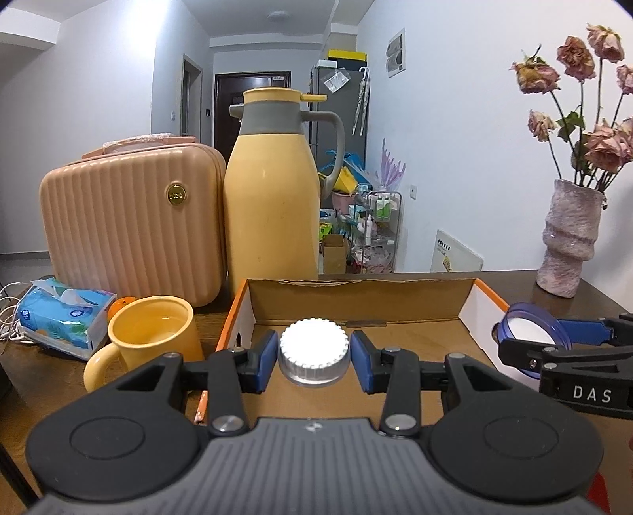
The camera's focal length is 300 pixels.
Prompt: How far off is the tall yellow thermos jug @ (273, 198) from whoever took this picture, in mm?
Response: It's about 360 millimetres away.

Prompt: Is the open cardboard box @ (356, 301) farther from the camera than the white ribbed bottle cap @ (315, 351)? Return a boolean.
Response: true

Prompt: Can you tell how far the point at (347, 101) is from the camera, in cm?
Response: It's about 257.2 centimetres away.

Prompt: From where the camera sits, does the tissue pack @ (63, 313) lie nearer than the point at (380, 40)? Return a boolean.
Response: true

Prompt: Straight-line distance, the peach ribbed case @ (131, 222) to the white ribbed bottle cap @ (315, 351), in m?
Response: 0.327 metres or so.

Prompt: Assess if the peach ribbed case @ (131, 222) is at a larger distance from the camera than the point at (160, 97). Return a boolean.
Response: false

